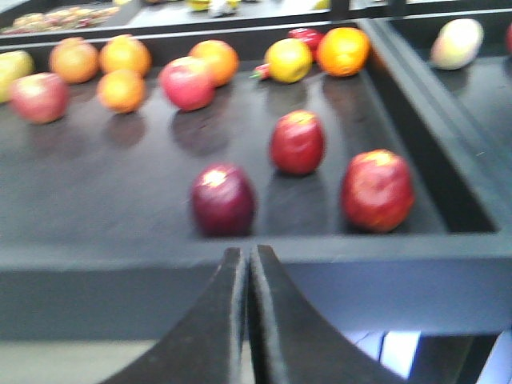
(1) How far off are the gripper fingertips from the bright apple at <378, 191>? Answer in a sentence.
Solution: The fingertips are 30.9 cm from the bright apple at <378, 191>.
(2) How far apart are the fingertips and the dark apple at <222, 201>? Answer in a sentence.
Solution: I estimate 28.7 cm.
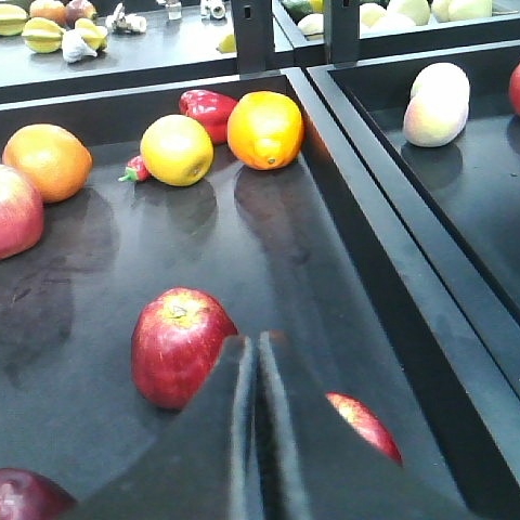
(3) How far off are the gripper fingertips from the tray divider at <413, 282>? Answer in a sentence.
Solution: The fingertips are 27.4 cm from the tray divider at <413, 282>.
